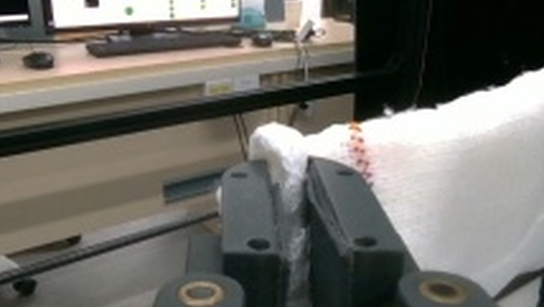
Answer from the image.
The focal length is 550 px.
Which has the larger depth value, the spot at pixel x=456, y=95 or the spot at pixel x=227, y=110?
spot at pixel x=456, y=95
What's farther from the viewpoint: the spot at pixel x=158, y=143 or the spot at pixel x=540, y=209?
spot at pixel x=158, y=143
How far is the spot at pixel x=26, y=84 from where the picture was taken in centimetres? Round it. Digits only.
119
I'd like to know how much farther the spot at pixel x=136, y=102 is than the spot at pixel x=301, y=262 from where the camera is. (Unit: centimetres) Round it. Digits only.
125
